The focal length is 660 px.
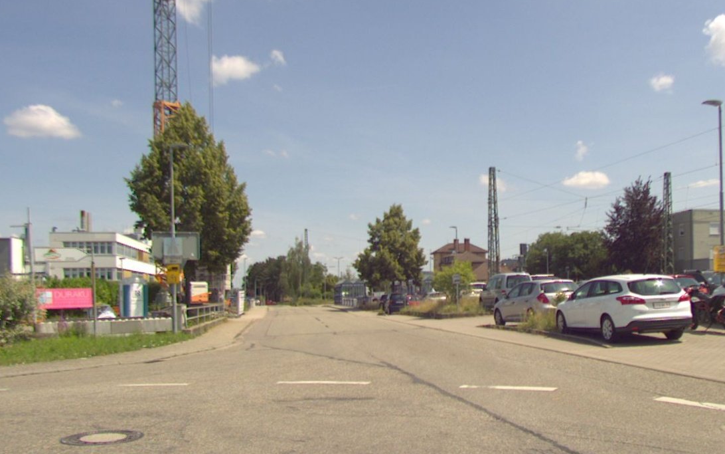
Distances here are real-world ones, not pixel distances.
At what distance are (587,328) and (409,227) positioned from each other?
157ft

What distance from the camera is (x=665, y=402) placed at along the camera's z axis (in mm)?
7565

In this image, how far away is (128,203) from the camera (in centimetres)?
3750

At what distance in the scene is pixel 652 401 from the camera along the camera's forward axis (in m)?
7.70

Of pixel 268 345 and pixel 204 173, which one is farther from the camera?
pixel 204 173

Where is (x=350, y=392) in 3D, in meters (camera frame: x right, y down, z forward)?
(-0.16, 2.37, 9.63)

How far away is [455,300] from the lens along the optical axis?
31.8 m

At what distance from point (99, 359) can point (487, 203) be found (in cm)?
4040

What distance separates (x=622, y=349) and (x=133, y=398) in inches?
376

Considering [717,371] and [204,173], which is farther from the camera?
[204,173]

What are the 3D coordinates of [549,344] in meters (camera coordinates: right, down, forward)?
(4.51, 2.73, 15.46)

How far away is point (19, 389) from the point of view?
456 inches

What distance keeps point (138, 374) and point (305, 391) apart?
16.9ft

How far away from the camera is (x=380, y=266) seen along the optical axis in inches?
2428

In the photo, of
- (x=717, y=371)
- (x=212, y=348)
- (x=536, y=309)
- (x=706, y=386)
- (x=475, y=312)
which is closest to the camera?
(x=706, y=386)

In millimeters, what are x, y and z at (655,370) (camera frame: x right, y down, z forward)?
(4681, 2205, 10069)

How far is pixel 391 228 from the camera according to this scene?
6172cm

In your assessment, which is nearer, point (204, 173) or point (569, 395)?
point (569, 395)

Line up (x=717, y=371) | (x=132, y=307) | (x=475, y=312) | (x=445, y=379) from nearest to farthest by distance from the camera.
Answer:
(x=717, y=371), (x=445, y=379), (x=475, y=312), (x=132, y=307)

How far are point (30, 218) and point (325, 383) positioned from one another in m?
16.4

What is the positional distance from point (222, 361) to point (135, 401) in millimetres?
6809

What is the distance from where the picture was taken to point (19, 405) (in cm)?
946

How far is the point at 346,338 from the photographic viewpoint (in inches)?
877
